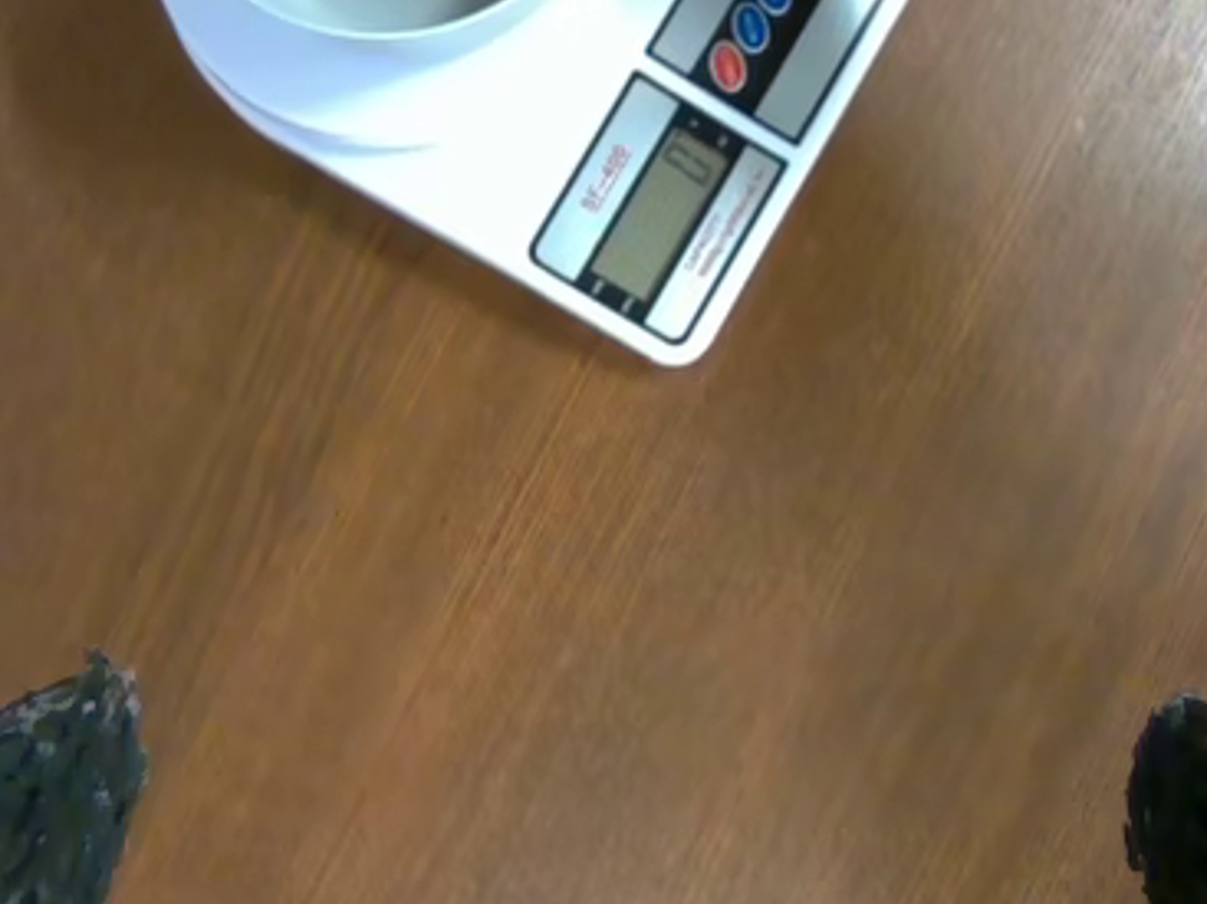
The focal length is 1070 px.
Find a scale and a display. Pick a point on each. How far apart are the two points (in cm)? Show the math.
Scale: at (596, 149), depth ≈ 32.7 cm
Display: at (685, 172), depth ≈ 33.0 cm
Gap in the image plane ≈ 2.8 cm
Depth gap = 33.0 - 32.7 = 0.3 cm
Straight-line distance = √(gap in the image plane² + depth gap²) = √(2.8² + 0.3²) = 2.8 cm
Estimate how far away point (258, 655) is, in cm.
33.5
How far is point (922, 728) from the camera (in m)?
0.334
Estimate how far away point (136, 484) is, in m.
0.339
